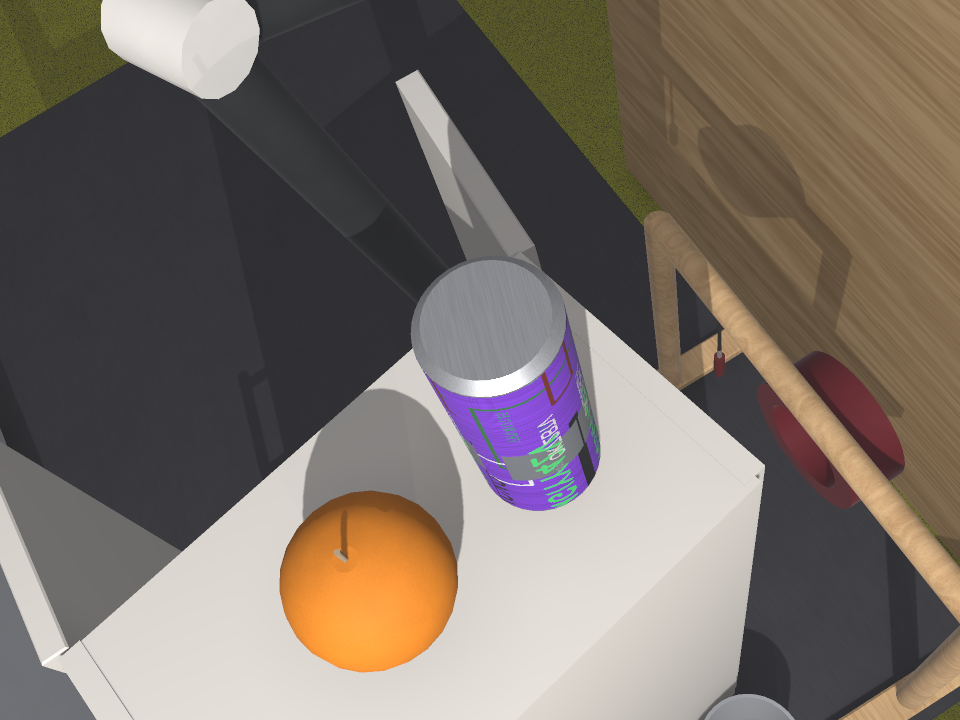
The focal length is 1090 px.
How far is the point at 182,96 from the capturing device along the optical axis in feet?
4.742

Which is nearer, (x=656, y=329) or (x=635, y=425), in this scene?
(x=635, y=425)

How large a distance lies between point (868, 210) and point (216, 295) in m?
0.867

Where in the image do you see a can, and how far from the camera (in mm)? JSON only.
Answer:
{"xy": [509, 378], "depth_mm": 352}

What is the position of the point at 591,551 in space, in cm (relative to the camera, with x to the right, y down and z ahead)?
(4.7, 8.1, 45.9)

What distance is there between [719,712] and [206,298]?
0.749m

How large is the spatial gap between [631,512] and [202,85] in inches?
12.18

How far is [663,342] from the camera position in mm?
1037

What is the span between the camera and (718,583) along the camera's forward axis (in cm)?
55.1

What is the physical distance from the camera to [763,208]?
71.03 inches

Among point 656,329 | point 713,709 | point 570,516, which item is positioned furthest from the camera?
point 656,329

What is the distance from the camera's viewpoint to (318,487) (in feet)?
1.625

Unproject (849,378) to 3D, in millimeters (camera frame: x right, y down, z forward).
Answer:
(271, 14, 799)

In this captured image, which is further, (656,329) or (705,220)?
(705,220)

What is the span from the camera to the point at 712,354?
3.722 feet

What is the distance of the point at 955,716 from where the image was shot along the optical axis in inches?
70.90

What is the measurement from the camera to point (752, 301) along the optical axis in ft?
6.950

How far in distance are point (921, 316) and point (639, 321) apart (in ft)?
1.802
